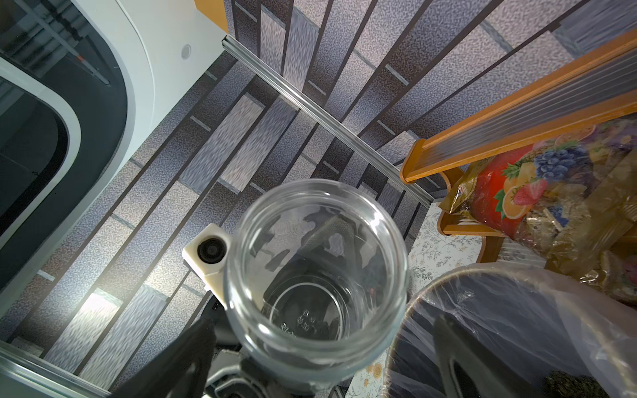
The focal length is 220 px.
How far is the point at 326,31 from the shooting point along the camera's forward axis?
549 mm

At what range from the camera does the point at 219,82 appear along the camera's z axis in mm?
742

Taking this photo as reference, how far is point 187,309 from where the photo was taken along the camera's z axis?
2.188ft

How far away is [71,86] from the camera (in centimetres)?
143.6

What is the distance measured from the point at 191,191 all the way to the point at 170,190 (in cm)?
6.0

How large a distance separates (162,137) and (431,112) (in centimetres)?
78.5

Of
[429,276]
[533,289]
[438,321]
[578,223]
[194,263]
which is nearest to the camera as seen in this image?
[438,321]

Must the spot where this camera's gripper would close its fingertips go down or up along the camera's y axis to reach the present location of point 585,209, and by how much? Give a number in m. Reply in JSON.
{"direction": "up", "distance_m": 0.042}

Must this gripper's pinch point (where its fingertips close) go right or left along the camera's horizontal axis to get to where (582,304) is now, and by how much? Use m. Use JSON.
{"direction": "right", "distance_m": 0.199}

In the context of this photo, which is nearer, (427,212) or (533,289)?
(533,289)

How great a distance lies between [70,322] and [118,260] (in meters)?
0.176

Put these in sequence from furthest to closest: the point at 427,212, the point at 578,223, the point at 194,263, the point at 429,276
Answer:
the point at 427,212
the point at 429,276
the point at 578,223
the point at 194,263

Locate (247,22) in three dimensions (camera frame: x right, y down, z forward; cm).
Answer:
(-21.9, -48.9, 65.5)

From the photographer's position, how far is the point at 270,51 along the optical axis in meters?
0.707

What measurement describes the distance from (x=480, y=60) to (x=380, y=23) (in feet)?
0.692

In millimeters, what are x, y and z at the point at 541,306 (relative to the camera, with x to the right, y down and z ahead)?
(213, 96, 215)

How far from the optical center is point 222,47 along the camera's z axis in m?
0.752

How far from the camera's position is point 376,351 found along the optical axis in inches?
3.18

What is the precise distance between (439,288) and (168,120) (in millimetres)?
821

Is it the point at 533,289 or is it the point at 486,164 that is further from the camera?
the point at 486,164

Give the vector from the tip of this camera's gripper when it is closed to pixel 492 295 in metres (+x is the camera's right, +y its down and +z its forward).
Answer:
(0.204, 0.055, 0.171)

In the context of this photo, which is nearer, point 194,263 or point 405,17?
point 194,263

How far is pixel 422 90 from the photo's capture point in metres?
0.545

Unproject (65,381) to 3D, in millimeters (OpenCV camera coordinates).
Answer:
(-660, 433, 573)

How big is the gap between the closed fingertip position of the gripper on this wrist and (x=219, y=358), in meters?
0.084

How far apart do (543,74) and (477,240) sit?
37.6 centimetres

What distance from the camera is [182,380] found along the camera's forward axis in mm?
80
